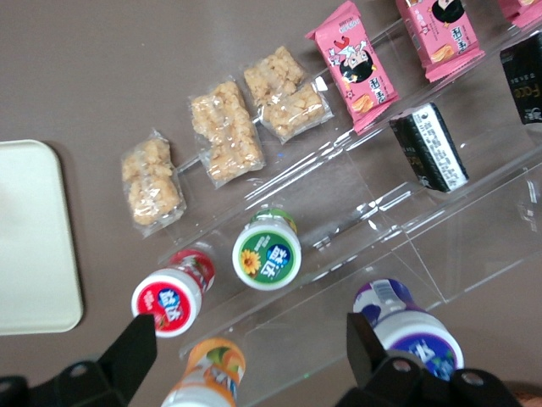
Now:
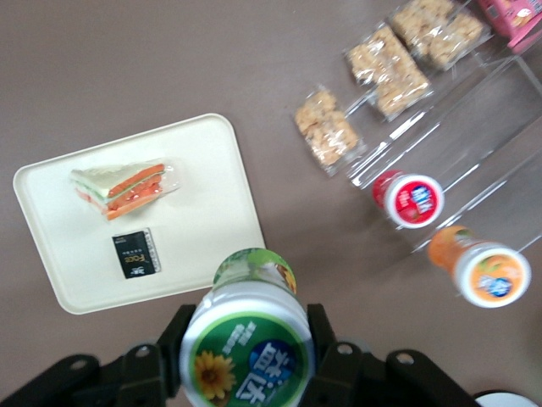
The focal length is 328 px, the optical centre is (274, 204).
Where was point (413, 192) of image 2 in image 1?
[161, 295]
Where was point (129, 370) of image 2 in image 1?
on the gripper
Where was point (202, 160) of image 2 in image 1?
[23, 189]
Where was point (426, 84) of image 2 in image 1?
[253, 156]
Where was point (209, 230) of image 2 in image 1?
[22, 268]
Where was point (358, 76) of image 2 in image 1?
[195, 130]
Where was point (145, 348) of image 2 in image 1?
on the gripper
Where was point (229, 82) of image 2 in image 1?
[63, 108]
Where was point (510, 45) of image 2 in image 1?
[355, 129]
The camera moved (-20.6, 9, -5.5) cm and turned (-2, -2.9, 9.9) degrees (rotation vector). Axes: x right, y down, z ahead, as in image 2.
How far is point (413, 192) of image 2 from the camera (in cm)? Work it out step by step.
Match in image 1: (161, 295)
Lens distortion: small
Without the rotation = (161, 295) rotated by (2, 2.9, -9.9) degrees = (196, 298)
Shift in x = 196 - 413 = -217 px
Pixels from centre = 196 - 274 = -78 px
Depth = (focal length * move right - pixels from centre * move ahead) / shift = (328 * (-20.6) - (-78) * (-5.5)) / (-217) = (-6756.8 - 429) / (-217) = -7185.8 / (-217) = 33.1 cm
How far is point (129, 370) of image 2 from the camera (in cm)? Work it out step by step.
Match in image 1: it moves with the camera, so can't triangulate
Depth: about 9.6 cm
